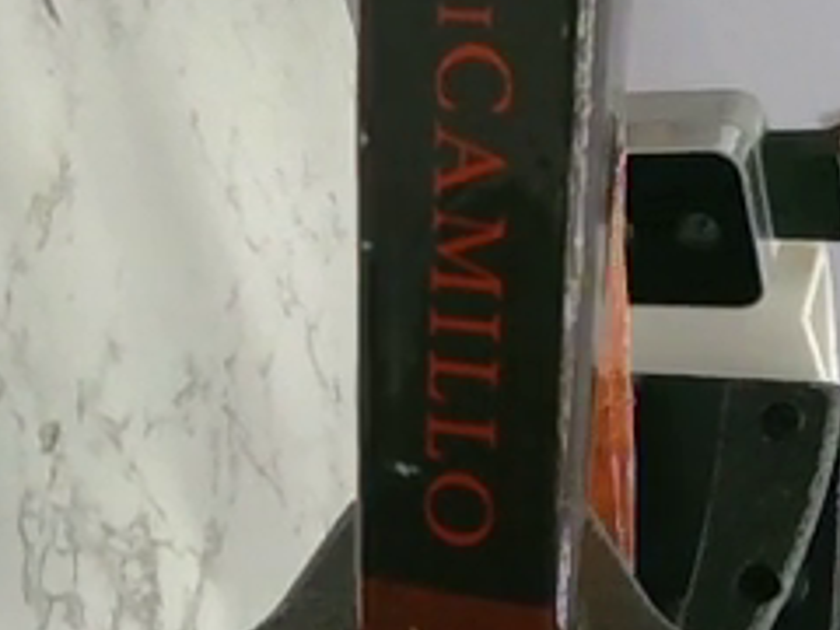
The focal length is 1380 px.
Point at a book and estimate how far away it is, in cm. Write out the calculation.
Location: (484, 166)
Opposite edges: (361, 349), (592, 350)
Size in pixels = √((592 - 361)² + (350 - 349)²) = 231 px
Physical size ≈ 1.4 cm
Distance = focal length · physical size / size in pixels = 1380 · 1.4 / 231 = 8.4 cm
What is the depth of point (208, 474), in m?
0.512
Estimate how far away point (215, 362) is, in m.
0.532
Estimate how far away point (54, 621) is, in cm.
41.3
